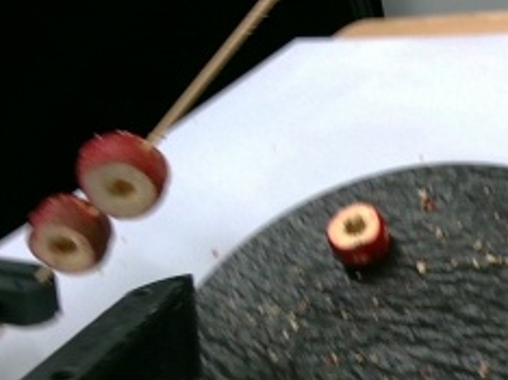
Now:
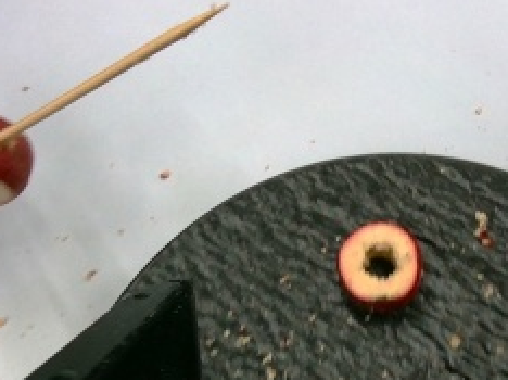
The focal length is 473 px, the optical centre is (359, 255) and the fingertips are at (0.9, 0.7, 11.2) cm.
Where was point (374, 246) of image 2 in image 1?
[349, 217]
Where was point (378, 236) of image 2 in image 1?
[352, 211]
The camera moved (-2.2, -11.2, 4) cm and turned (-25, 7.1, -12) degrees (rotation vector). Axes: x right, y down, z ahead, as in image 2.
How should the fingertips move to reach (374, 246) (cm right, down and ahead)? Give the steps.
In image 1: (349, 217)
Lens distortion: small
Without the rotation = (349, 217) rotated by (25, -7.1, 12) degrees = (317, -22)
Parallax in y = -22 - 246 = -268 px
Pixels from centre = -22 - 255 = -277 px
Depth = (focal length * move down - pixels from centre * move ahead) / parallax = (473 * (-11.2) - (-277) * 4) / (-268) = (-5297.6 - (-1108)) / (-268) = -4189.6 / (-268) = 15.6 cm
Right of the camera = (x - centre x) * depth / focal length = (374 - 359) * 15.6 / 473 = 0.5 cm
Down from the camera = (y - centre y) * depth / focal length = (246 - 255) * 15.6 / 473 = -0.3 cm
Offset = (right, down, depth) - fingertips = (0.5, -0.3, 15.6) - (0.9, 0.7, 11.2) = (-0.4, -1.0, 4.4) cm
Between the fingers? no
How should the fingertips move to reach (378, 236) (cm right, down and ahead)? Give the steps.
In image 1: (352, 211)
Lens distortion: small
Without the rotation = (352, 211) rotated by (25, -7.1, 12) degrees = (322, -29)
Parallax in y = -29 - 236 = -265 px
Pixels from centre = -29 - 255 = -284 px
Depth = (focal length * move down - pixels from centre * move ahead) / parallax = (473 * (-11.2) - (-284) * 4) / (-265) = (-5297.6 - (-1136)) / (-265) = -4161.6 / (-265) = 15.7 cm
Right of the camera = (x - centre x) * depth / focal length = (378 - 359) * 15.7 / 473 = 0.6 cm
Down from the camera = (y - centre y) * depth / focal length = (236 - 255) * 15.7 / 473 = -0.6 cm
Offset = (right, down, depth) - fingertips = (0.6, -0.6, 15.7) - (0.9, 0.7, 11.2) = (-0.3, -1.3, 4.5) cm
Between the fingers? no
